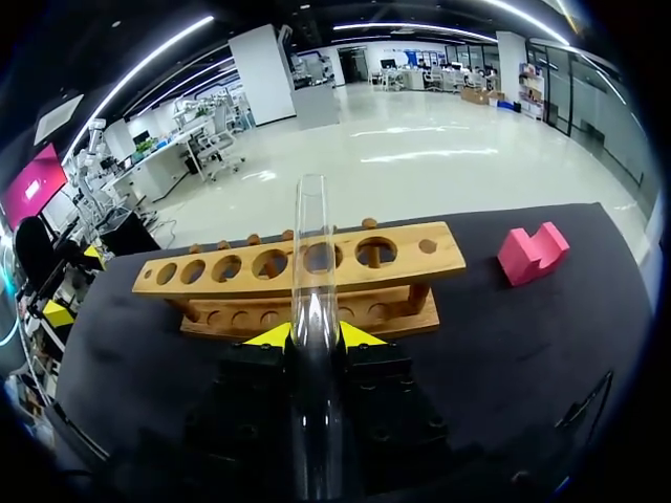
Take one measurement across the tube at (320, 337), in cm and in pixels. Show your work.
Actual size ≈ 2.0 cm
Edges: (291, 337), (338, 337)
Apparent size = 338 - 291 = 47 px
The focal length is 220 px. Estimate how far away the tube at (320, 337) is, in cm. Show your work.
Depth = focal length * actual size / apparent size = 220 * 2.0 / 47 = 9.4 cm
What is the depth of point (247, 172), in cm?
255.5
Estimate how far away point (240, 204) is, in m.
2.004
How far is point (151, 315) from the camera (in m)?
0.212
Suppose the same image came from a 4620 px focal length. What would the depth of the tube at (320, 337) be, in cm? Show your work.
Depth = focal length * actual size / apparent size = 4620 * 2.0 / 47 = 196.6 cm
